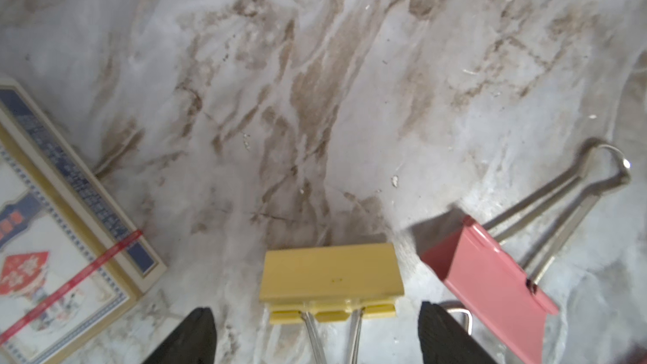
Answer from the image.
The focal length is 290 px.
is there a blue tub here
nope
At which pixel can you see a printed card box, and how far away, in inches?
[12, 218], 3.8 inches
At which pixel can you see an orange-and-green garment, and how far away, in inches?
I can't spot any orange-and-green garment.
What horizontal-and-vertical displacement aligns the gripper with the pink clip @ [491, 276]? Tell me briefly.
2.5 inches right and 0.2 inches up, then it's aligned.
